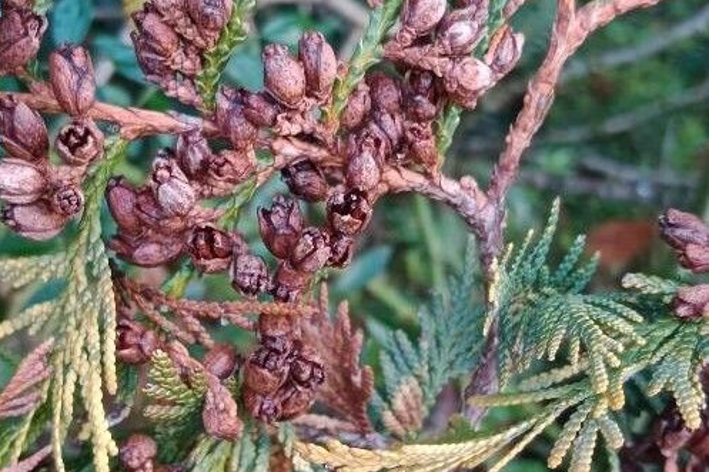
Please determine how far apart the scale-like foliage at (73, 327) and the brown twig at (49, 106) are.
1: 0.8 inches
2: 0.5 inches
3: 1.5 inches
Answer: 3
From where this photo was taken, how far away is the brown dried sprig at (340, 362)?
1: 11.0 inches
2: 21.3 inches
Answer: 1
How far are the brown dried sprig at (340, 362) and the cone cluster on branch at (30, 151) from each other?
1: 4.4 inches
2: 1.0 inches
3: 1.7 inches
4: 2.7 inches
Answer: 4
Tell me the distance between the camera and the brown twig at (49, 106).
1: 10.2 inches
2: 20.4 inches
3: 81.3 inches
4: 40.7 inches
Answer: 1
